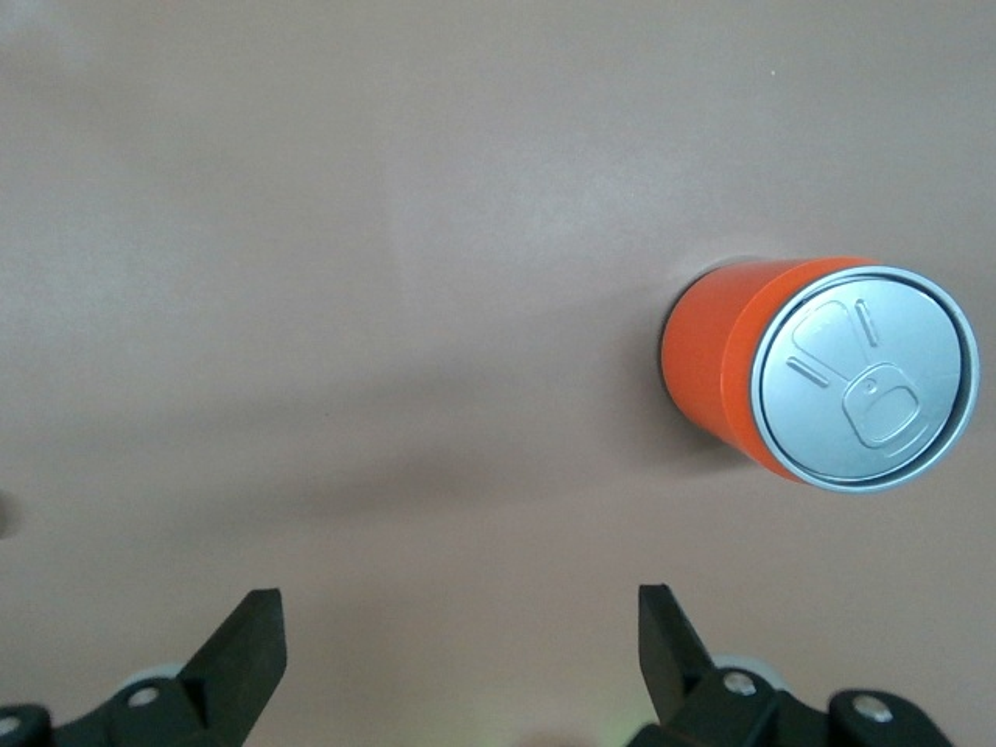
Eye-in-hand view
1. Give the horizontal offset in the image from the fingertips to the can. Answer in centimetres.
24.7 centimeters to the right
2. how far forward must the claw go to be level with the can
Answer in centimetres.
26.3 centimeters
